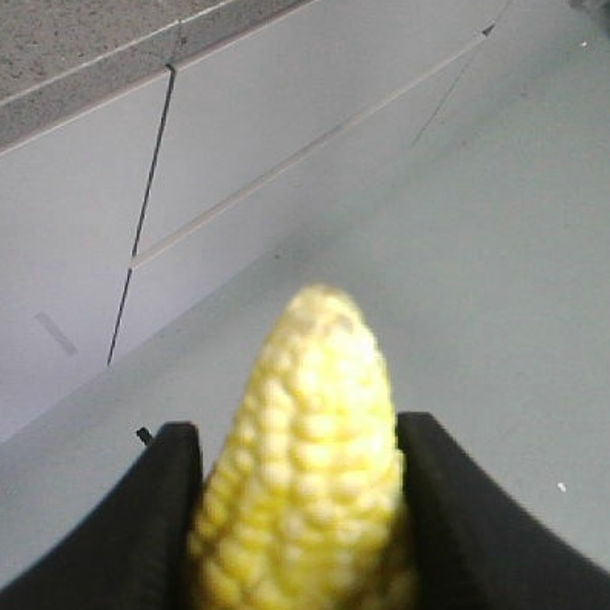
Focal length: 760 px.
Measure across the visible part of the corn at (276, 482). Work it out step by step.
Actual size ≈ 2.4 cm
Edge pixels: (206, 482), (401, 482)
Size in the image = 401 − 206 = 195 px
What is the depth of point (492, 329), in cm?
157.7
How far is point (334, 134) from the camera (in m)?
1.083
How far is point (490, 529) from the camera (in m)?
0.081
